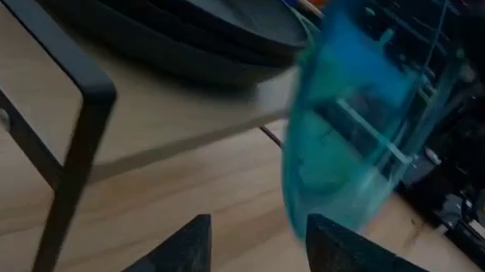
From the current fingertip position, the dark plate near (199, 64) is reached by moving 27 mm to the left, 49 mm up and 81 mm forward.
